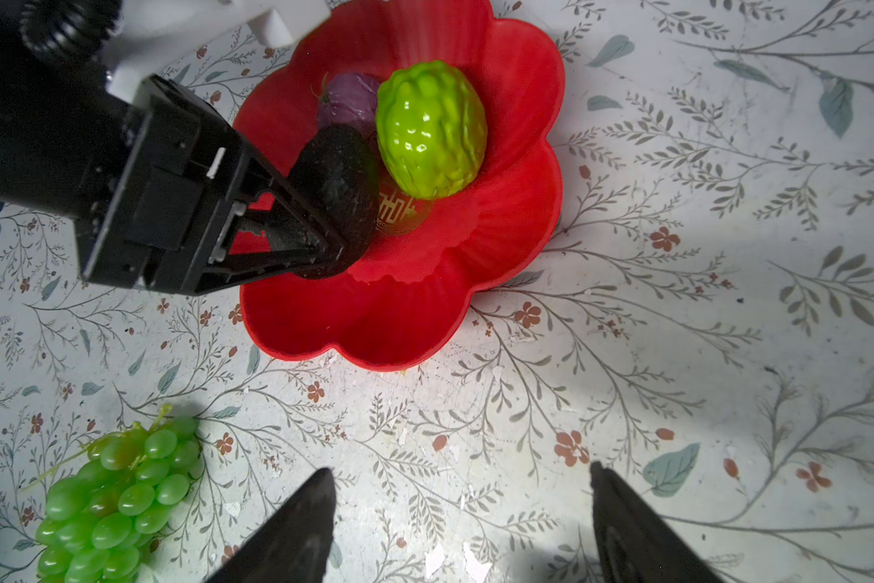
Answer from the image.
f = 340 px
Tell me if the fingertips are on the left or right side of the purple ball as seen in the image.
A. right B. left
A.
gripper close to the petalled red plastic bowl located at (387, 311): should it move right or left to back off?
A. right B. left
A.
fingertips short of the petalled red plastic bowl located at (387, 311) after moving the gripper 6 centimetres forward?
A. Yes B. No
A.
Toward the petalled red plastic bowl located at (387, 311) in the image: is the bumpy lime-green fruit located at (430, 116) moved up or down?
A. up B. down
B.
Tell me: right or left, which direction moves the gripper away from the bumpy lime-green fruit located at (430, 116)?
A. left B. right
B.
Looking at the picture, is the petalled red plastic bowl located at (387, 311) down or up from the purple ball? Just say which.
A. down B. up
A.
